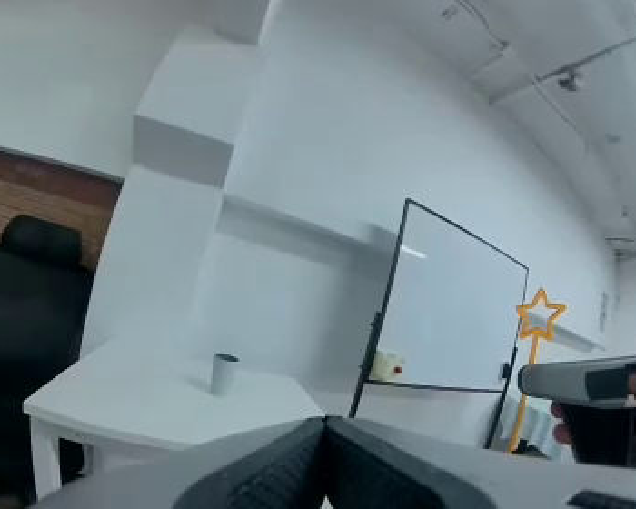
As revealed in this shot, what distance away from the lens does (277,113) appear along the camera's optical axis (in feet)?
4.175

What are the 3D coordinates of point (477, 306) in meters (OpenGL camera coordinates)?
(0.918, -0.283, -1.432)

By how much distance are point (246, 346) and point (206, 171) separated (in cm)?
81.0

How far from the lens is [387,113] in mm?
1537

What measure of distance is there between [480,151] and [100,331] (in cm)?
251.7

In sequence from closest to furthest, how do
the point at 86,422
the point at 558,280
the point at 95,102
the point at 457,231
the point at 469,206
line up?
the point at 86,422
the point at 95,102
the point at 457,231
the point at 469,206
the point at 558,280

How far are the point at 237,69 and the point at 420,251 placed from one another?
45.47 inches

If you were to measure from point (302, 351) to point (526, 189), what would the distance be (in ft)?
7.543

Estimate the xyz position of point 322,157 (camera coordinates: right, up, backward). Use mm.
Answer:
(22, 483, -1338)

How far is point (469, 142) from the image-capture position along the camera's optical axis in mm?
1811

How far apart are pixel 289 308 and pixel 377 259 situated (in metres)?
0.579

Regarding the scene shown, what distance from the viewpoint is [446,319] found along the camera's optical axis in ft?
4.358

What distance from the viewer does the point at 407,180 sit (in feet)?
5.020

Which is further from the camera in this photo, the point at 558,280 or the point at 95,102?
the point at 558,280

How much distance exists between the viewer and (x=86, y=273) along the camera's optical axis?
981mm

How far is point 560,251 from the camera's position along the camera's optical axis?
7.432 ft

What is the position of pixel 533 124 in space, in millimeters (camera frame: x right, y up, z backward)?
(1965, 1252, -2070)

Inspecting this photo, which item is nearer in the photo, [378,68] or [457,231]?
[457,231]

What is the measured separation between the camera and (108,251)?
0.926 m

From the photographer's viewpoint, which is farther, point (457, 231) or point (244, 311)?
point (457, 231)

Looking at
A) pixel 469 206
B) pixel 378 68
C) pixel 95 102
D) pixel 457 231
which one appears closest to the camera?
pixel 95 102

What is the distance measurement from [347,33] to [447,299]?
1.698m

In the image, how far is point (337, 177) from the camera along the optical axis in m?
1.356
